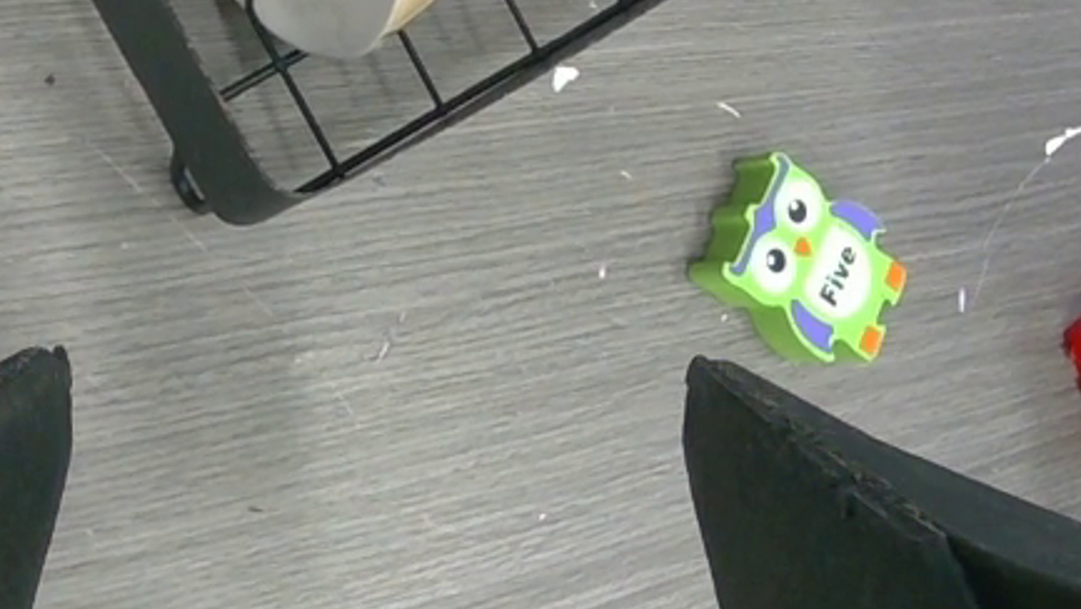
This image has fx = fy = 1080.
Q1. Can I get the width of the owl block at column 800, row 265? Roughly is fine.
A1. 68 mm

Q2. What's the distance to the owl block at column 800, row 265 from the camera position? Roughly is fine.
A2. 350 mm

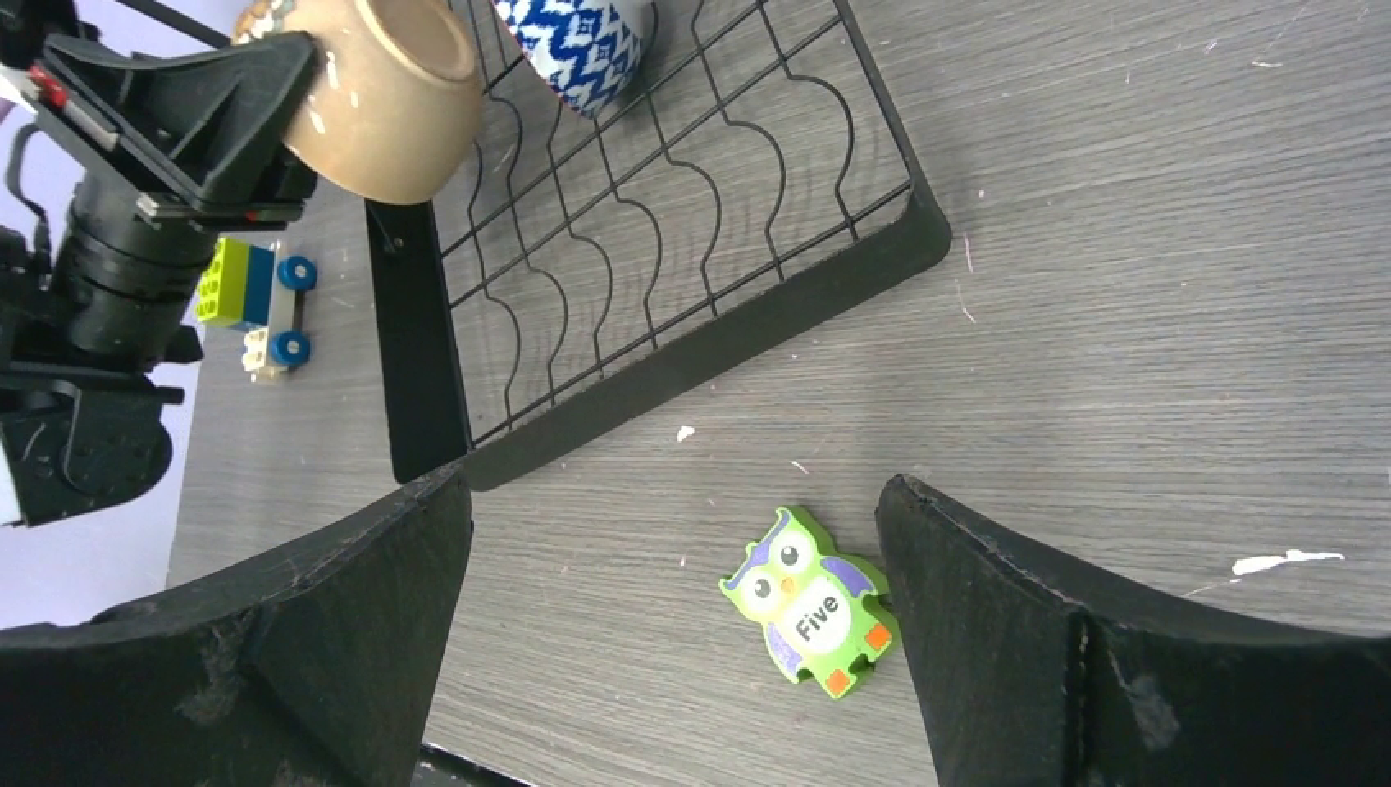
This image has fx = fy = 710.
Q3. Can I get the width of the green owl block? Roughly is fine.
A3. 66 mm

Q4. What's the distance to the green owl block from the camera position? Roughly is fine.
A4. 288 mm

